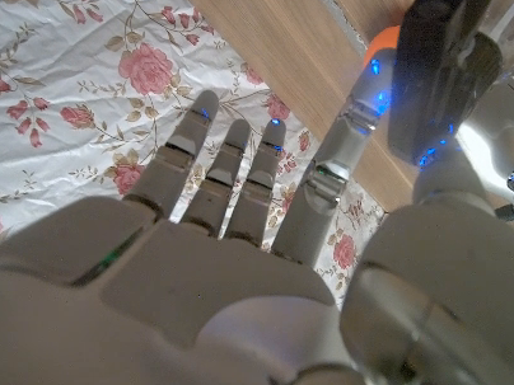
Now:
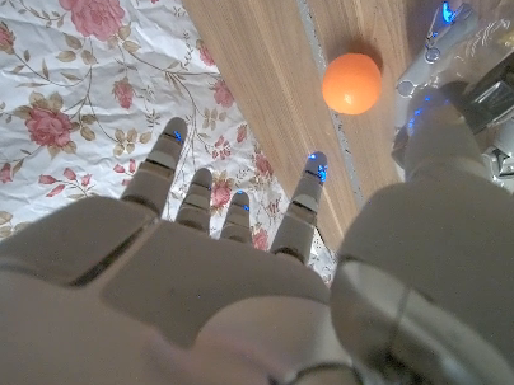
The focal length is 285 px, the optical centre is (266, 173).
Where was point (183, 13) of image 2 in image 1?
[224, 44]
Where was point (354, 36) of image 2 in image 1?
[390, 6]
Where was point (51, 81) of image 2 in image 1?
[126, 141]
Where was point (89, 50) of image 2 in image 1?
[150, 105]
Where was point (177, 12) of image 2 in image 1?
[217, 45]
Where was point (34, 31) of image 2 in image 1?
[106, 103]
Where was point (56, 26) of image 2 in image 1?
[121, 94]
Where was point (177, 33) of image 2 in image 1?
[221, 64]
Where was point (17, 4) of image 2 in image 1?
[90, 87]
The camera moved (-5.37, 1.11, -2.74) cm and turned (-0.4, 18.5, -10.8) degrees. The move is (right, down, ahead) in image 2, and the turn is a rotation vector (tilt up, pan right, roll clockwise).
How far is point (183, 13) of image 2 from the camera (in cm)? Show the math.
Same point in image 1: (224, 44)
Lens distortion: small, but non-square pixels can throw off triangulation
Estimated depth ~ 52.6 cm
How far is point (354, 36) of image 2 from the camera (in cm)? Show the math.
Same point in image 1: (390, 6)
Lens distortion: small, but non-square pixels can throw off triangulation
Estimated depth ~ 36.4 cm
